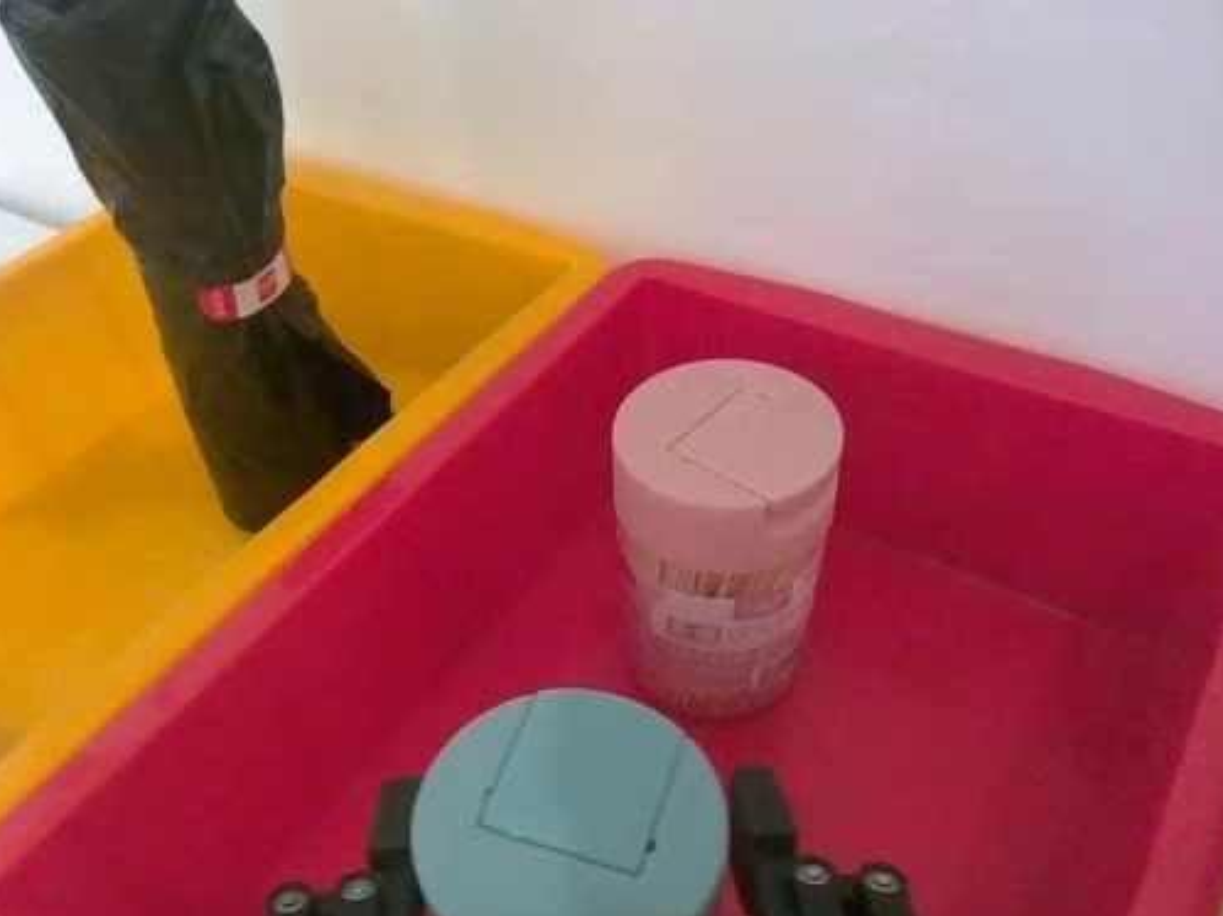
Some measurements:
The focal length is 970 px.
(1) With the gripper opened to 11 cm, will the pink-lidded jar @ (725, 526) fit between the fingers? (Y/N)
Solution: Y
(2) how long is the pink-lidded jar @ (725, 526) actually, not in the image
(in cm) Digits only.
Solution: 8.8
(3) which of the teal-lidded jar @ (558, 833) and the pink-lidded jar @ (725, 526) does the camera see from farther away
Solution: pink-lidded jar
